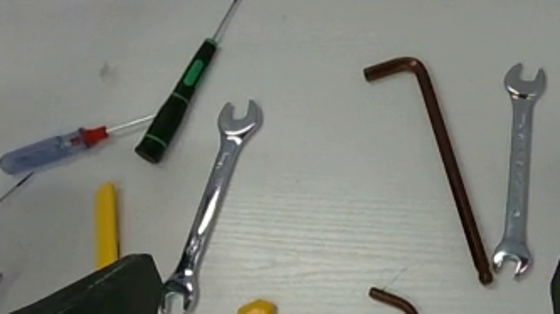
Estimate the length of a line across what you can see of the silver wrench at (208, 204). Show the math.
Actual span ≈ 12.1 cm
Opposite edges: (176, 295), (240, 119)
Span in pixels = √((240 - 176)² + (295 - 119)²) = 187 px
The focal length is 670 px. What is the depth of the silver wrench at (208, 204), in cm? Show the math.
Depth = focal length × actual span / span in pixels = 670 × 12.1 / 187 = 43.4 cm
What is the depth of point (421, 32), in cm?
43.9
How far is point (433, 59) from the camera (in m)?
0.428
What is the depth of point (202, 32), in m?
0.484
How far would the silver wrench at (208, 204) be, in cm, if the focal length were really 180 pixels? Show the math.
Depth = focal length × actual span / span in pixels = 180 × 12.1 / 187 = 11.6 cm
